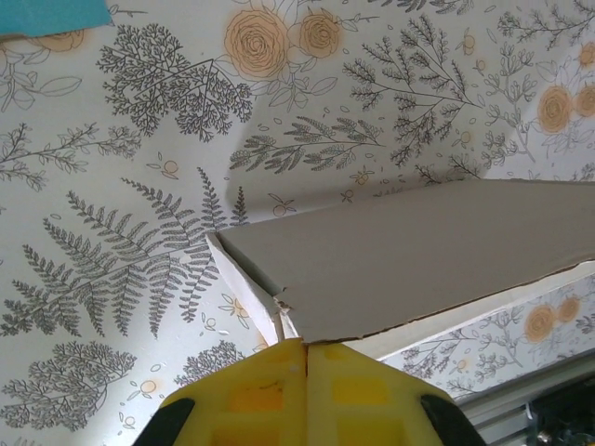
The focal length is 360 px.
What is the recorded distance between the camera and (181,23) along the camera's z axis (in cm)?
20.3

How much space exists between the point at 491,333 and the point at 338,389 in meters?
0.320

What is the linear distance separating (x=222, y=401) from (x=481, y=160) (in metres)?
0.291

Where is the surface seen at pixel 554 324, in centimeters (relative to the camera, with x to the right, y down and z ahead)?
(25.7, 10.2, 36.2)

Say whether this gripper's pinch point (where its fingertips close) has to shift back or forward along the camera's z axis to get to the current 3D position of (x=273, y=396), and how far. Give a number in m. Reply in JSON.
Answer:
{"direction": "back", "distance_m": 0.023}

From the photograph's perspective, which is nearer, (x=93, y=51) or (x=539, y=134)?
(x=93, y=51)

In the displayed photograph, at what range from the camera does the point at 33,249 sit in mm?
200

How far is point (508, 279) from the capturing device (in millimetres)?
116

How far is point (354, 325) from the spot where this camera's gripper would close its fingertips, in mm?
16

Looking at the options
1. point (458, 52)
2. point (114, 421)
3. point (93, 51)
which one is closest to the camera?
point (93, 51)

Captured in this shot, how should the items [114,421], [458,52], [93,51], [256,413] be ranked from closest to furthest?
[256,413], [93,51], [114,421], [458,52]

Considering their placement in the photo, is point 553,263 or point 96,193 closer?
point 553,263

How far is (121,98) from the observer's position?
0.201 m

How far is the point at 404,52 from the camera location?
252 mm

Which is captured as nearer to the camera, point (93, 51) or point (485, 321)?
point (93, 51)

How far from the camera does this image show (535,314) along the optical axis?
13.76 inches

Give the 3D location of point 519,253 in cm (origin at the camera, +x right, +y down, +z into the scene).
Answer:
(7.9, 1.1, 13.1)

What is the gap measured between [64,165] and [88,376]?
0.424 ft

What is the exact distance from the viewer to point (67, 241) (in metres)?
0.205

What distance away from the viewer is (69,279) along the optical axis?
0.209m

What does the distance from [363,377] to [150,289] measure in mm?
187

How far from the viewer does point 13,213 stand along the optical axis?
19.4cm

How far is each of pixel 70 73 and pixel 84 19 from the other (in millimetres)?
29

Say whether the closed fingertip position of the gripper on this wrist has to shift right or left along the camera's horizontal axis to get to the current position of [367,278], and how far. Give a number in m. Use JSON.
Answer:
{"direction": "right", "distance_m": 0.022}

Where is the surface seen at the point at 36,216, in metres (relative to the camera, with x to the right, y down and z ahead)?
(-0.145, -0.004, 0.197)

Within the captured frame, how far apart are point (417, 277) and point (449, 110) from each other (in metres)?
0.198

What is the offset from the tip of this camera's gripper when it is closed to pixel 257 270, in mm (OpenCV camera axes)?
(-20, -15, 56)
